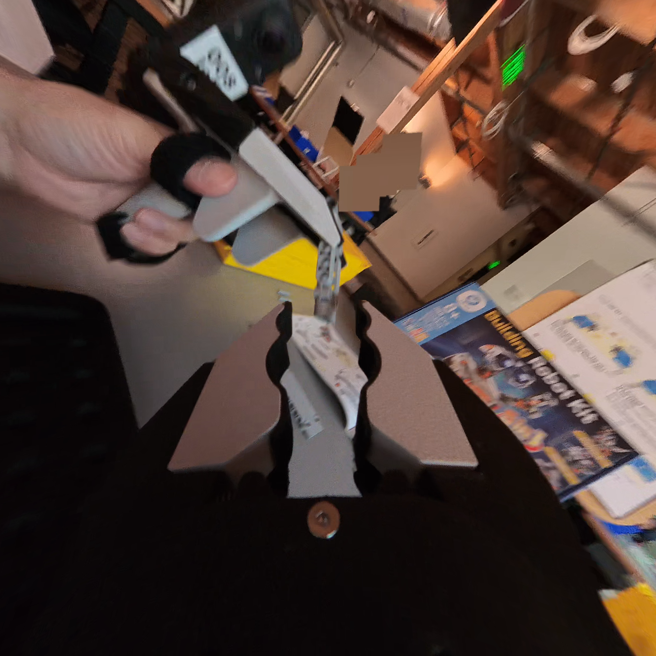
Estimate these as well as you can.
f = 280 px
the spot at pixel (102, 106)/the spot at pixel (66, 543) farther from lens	spot at pixel (102, 106)
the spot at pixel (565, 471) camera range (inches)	13.9
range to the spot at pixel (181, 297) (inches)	10.7
